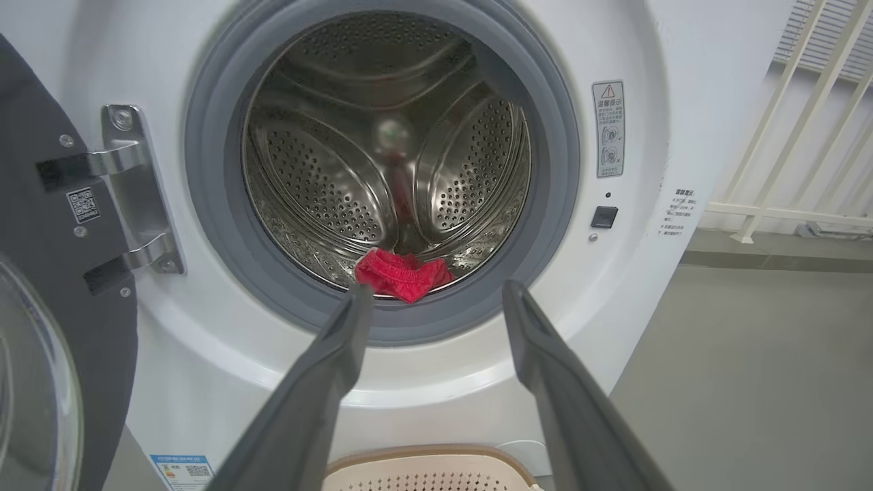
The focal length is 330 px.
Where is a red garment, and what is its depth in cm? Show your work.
Position in the image: (404, 278)
Endpoints: (355, 270), (445, 283)
Size in the image = sqrt((445 - 355)^2 + (283 - 270)^2) = 91 px
Actual size: about 11.4 cm
Depth = focal length * actual size / size in the image = 330 * 11.4 / 91 = 41.3 cm
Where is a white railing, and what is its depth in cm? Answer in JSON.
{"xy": [777, 200], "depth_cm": 139.2}
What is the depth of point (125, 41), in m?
0.21
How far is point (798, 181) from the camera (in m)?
1.36
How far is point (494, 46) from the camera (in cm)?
24.4
